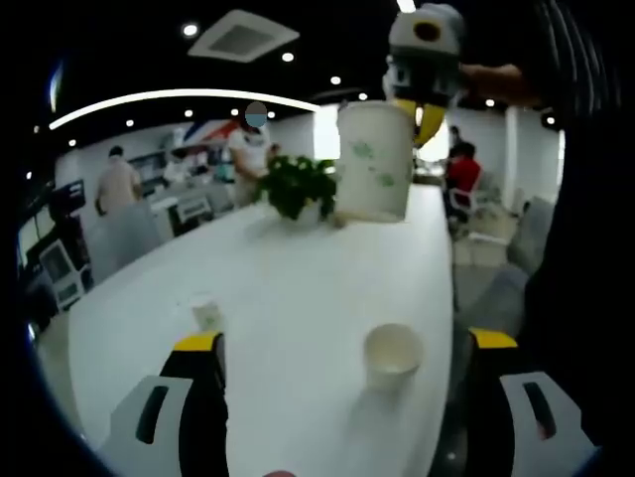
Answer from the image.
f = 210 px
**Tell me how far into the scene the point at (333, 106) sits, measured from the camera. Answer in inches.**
198.3 inches

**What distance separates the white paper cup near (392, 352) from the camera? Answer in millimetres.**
214 millimetres

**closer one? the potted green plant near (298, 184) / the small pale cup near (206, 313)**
the small pale cup

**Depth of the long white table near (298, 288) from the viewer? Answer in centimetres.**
49.6 centimetres

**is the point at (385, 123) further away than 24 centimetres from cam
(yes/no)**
no

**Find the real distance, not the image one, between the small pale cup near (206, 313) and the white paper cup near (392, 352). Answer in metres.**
0.319 metres

